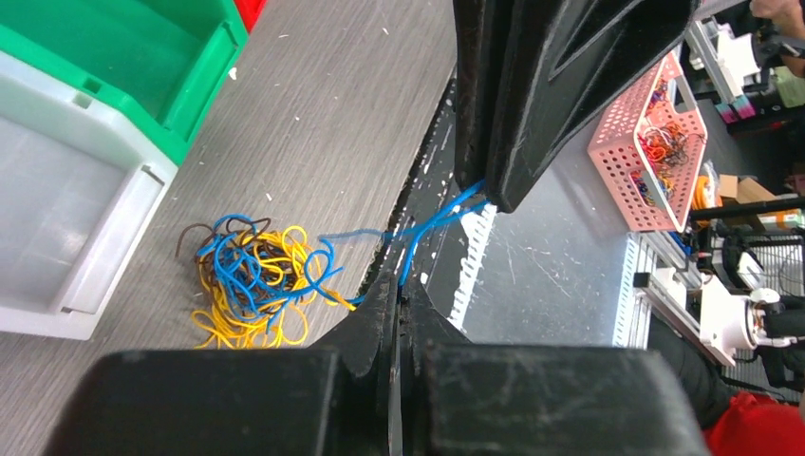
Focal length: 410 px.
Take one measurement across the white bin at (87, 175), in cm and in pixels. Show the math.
Actual size: about 13.7 cm
Opposite edges: (88, 97), (88, 337)
Size in pixels = 337 - 97 = 240 px
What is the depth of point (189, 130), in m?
0.282
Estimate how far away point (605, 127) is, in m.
0.690
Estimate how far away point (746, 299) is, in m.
0.828
